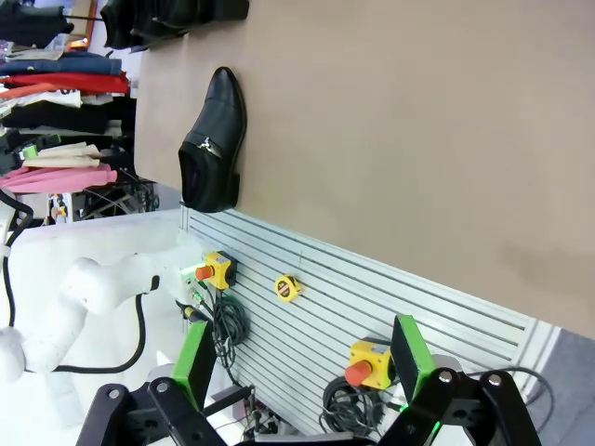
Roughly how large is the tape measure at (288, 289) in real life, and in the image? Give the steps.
True size ≈ 5.7 cm
Opposite edges: (279, 277), (294, 297)
Size in the image = √((294 - 279)² + (297 - 277)²) = 25 px
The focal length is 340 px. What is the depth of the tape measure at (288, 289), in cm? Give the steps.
Distance from the camera = focal length · true size / size in the image = 340 · 5.7 / 25 = 77.5 cm
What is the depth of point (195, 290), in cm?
94.7
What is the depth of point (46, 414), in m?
1.360
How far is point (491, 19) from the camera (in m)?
0.288
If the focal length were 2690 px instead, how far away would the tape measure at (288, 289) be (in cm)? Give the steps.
Distance from the camera = focal length · true size / size in the image = 2690 · 5.7 / 25 = 613.3 cm
